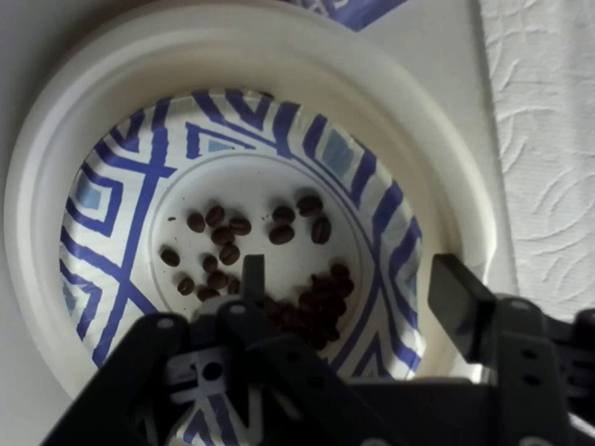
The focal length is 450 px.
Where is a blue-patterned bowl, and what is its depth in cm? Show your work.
Location: (229, 147)
Edge pixels: (63, 223), (420, 239)
Apparent span = √((420 − 63)² + (239 − 223)²) = 357 px
True span ≈ 15.5 cm
Distance = focal length × true span / apparent span = 450 × 15.5 / 357 = 19.5 cm
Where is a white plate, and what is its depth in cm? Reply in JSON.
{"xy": [256, 45], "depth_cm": 17.1}
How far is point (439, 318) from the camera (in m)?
0.16
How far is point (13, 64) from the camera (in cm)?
21.4
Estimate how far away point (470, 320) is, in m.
0.13
